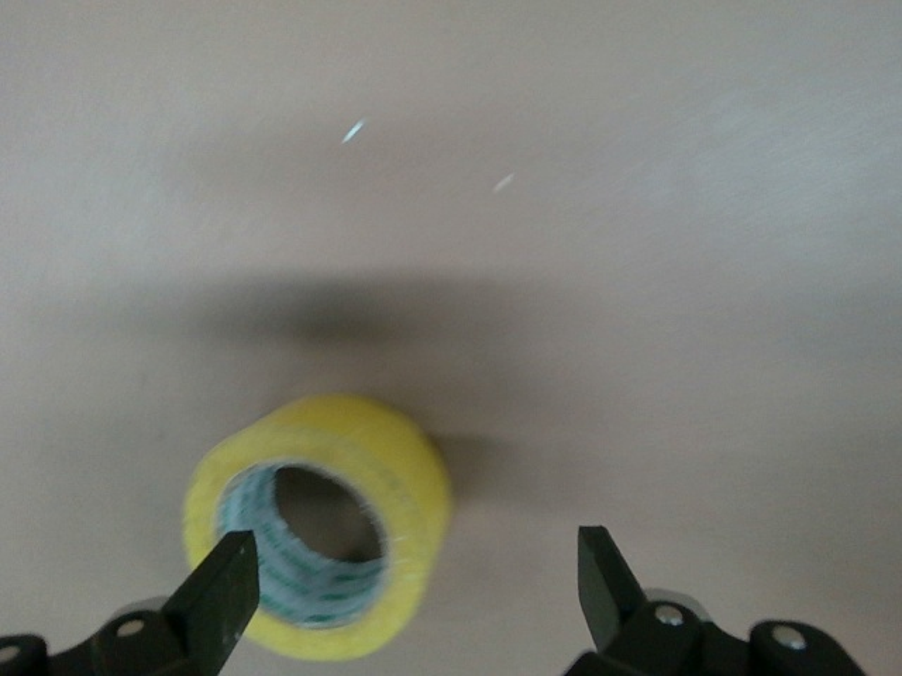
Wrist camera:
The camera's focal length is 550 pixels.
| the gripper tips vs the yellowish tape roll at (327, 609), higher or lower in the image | Higher. |
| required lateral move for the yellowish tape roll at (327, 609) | Left. |
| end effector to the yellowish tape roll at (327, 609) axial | 5.5 centimeters. |
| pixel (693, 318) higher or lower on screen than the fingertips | Higher. |
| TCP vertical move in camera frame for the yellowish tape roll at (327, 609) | Down. |
